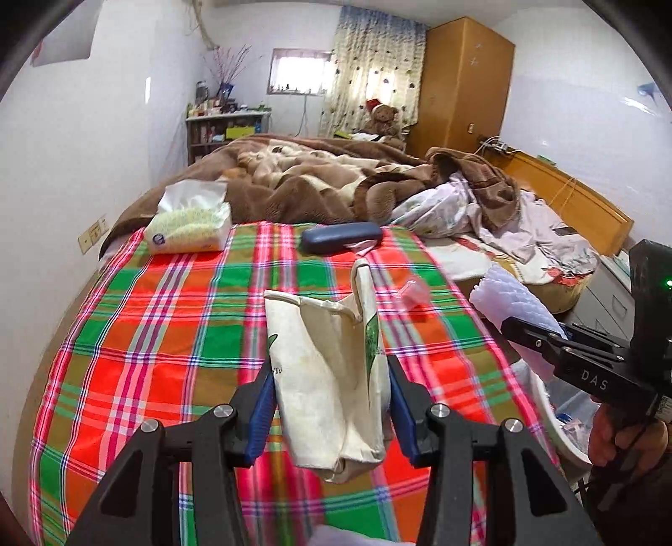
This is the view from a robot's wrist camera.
Measured from the camera, the dark blue case seen at (340, 237) is 40 cm away.
Measured from the camera, the spot at (500, 439) is 6 cm away.
Measured from the camera, the plaid blanket seen at (168, 336) is 24 cm away.
Measured from the camera, the tissue pack seen at (189, 227) is 34 cm away.
Measured from the camera, the crumpled cream paper bag seen at (328, 370) is 11 cm away.
Measured from the camera, the spot at (421, 157) is 212 cm away.
Between the crumpled cream paper bag seen at (328, 370) and the tissue pack seen at (189, 227), the distance is 35 cm.
